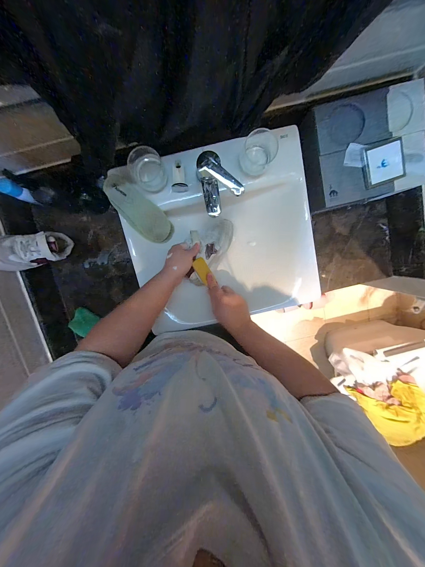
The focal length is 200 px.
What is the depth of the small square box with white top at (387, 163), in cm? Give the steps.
Opposite edges: (362, 167), (404, 158)
Actual span ≈ 10.0 cm
Apparent span = √((404 - 362)² + (167 - 158)²) = 43 px
Distance from the camera = focal length · actual span / apparent span = 200 · 10.0 / 43 = 46.5 cm
